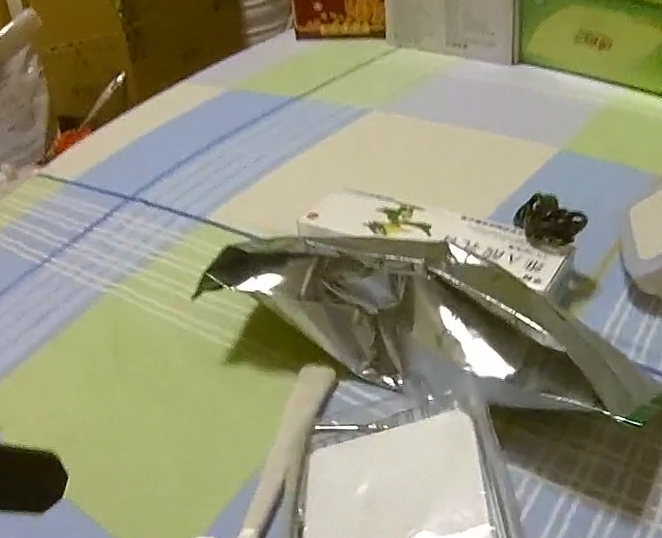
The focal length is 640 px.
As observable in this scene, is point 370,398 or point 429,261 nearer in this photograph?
point 429,261

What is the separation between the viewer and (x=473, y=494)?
0.161m

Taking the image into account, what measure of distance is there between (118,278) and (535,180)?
0.243m

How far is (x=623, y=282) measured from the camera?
0.288 metres

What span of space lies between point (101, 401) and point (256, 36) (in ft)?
4.489

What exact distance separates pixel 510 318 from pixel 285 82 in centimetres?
40.0

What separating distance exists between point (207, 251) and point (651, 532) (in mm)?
258

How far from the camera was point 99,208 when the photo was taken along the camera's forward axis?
41.2 cm

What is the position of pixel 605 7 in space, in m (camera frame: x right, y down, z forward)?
(0.210, -0.220, 0.463)

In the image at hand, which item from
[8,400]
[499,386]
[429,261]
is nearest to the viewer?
[499,386]

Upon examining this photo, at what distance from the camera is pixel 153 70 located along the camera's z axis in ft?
3.888

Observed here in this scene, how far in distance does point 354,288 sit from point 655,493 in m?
0.134

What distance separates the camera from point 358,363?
255 mm

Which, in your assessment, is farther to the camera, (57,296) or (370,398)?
(57,296)

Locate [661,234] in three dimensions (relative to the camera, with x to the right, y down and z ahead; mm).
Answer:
(145, -20, 265)

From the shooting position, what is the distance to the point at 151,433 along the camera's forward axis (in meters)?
0.247

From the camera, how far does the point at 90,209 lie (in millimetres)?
414

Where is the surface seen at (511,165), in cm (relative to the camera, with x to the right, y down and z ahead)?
(10.9, -6.6, 39.1)

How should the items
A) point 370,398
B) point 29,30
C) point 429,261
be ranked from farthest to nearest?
1. point 29,30
2. point 370,398
3. point 429,261

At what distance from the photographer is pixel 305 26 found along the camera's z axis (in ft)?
2.077

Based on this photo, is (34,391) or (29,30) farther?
(29,30)

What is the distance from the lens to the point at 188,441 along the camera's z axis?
241 mm

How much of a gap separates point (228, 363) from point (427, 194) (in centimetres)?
16.0
